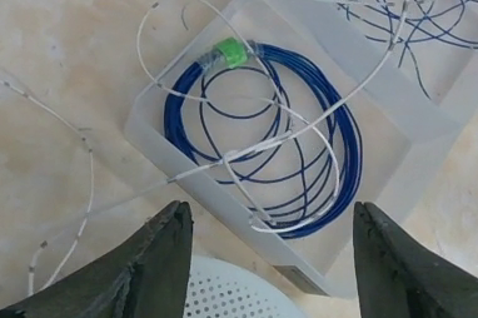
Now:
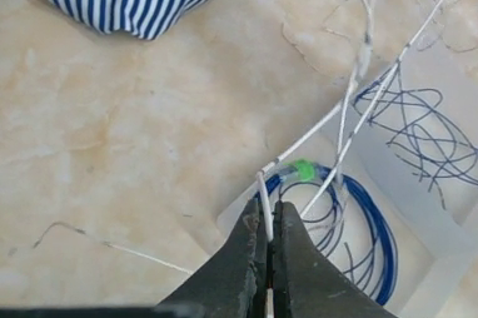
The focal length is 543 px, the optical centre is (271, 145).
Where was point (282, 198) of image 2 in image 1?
[206, 92]
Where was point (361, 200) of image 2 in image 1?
[312, 81]
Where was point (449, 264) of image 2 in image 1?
[429, 147]
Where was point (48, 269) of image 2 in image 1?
out of view
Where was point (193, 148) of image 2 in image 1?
[83, 40]
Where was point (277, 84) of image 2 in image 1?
out of view
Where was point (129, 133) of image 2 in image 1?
out of view
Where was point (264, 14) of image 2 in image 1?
out of view
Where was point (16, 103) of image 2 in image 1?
out of view
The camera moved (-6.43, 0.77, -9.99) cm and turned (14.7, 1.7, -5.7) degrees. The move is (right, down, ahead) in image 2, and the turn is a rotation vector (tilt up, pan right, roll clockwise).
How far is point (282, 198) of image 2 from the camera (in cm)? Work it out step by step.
In image 1: (206, 92)
Lens distortion: small
Corrected for the turn = (206, 92) rotated by (-14.7, -1.7, 5.7) degrees = (188, 225)
Parallax in x = 188 − 282 = -94 px
Pixels from centre = 188 − 271 = -83 px
Depth = (focal length × move right − pixels from centre × move ahead) ÷ parallax = (543 × (-6.43) − (-83) × (-9.99)) ÷ (-94) = (-3491.49 − 829.17) ÷ (-94) = -4320.66 ÷ (-94) = 46.0 cm
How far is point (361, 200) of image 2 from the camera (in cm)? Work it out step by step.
In image 1: (312, 81)
Lens distortion: small
Corrected for the turn = (312, 81) rotated by (-14.7, -1.7, 5.7) degrees = (295, 224)
Parallax in x = 295 − 361 = -66 px
Pixels from centre = 295 − 271 = 24 px
Depth = (focal length × move right − pixels from centre × move ahead) ÷ parallax = (543 × (-6.43) − 24 × (-9.99)) ÷ (-66) = (-3491.49 − (-239.76)) ÷ (-66) = -3251.73 ÷ (-66) = 49.3 cm
